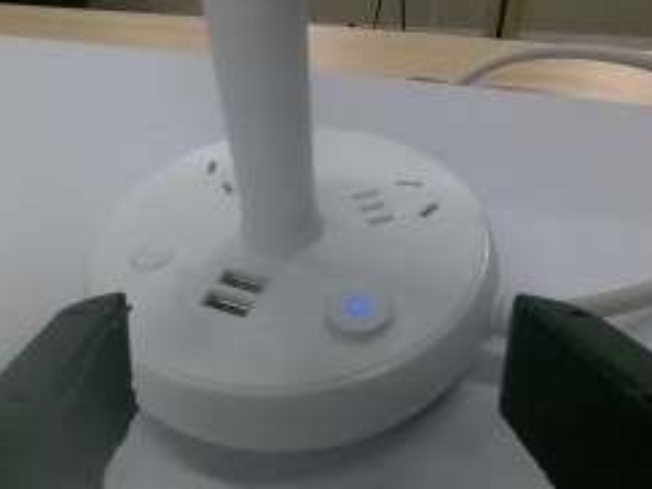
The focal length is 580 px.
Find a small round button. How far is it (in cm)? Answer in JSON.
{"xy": [358, 313], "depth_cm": 13.8}
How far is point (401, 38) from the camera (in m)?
0.365
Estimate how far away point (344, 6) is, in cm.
134.4
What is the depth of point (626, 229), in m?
0.194
